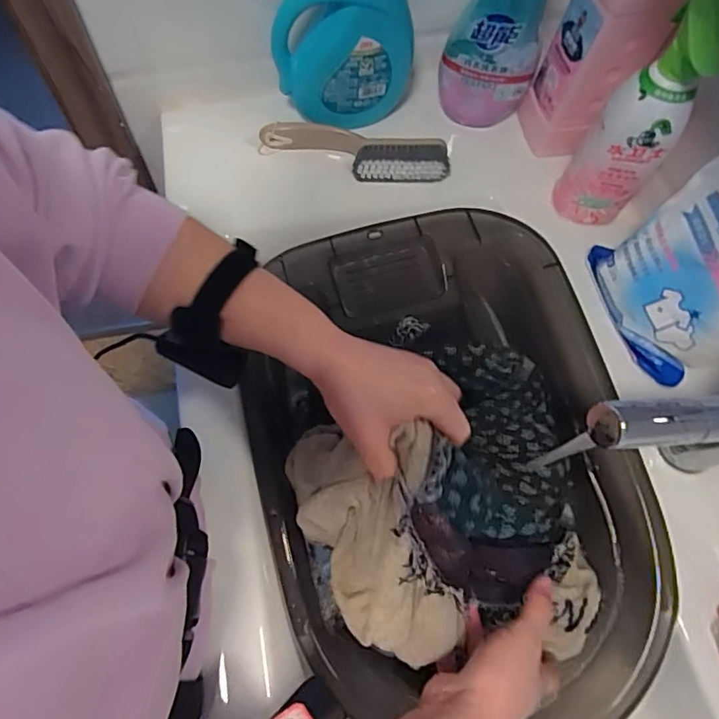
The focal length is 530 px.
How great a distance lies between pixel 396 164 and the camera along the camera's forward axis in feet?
1.884

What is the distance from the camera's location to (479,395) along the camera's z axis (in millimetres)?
479

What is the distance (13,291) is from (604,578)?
1.742 ft

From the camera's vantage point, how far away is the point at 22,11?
1.504ft

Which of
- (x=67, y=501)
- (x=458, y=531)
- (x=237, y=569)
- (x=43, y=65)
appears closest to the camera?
(x=67, y=501)

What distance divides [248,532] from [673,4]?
1.893ft

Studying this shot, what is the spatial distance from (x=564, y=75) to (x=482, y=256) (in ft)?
0.660

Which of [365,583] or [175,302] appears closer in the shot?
[175,302]

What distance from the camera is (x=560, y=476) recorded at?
0.476 m

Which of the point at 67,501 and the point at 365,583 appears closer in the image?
the point at 67,501

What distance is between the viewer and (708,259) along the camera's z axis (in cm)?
47.1

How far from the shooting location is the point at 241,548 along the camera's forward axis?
1.440 ft

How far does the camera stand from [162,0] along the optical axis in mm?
517

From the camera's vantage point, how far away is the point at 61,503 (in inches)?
8.63

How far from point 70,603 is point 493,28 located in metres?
0.590

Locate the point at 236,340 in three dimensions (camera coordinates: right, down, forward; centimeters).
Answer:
(-9.1, -1.5, 37.5)

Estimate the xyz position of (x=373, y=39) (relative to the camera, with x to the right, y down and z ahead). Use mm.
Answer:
(12, -329, 518)

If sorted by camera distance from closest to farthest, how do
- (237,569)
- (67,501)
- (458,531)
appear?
(67,501)
(458,531)
(237,569)

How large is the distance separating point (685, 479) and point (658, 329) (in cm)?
13.1

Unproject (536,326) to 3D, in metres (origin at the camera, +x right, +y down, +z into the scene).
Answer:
(0.202, -0.042, 0.634)

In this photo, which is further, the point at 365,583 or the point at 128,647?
the point at 365,583

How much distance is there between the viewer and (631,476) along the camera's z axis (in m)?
0.510

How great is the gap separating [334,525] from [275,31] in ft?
1.642
